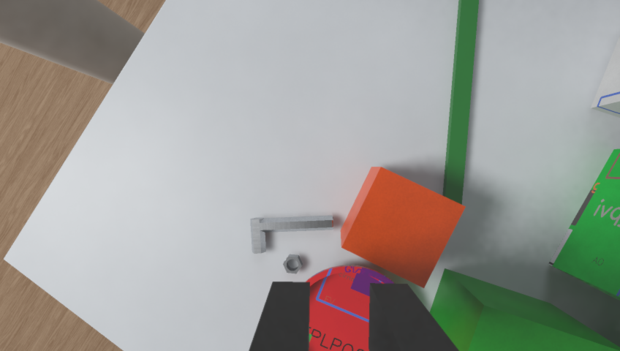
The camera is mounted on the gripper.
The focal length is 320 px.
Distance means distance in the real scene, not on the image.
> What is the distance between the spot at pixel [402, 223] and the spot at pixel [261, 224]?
Approximately 0.08 m
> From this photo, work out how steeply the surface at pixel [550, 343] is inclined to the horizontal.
Approximately 0 degrees
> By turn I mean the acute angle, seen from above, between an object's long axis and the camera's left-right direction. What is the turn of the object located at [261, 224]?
Approximately 3 degrees
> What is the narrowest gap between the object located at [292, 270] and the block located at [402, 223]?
Approximately 0.03 m
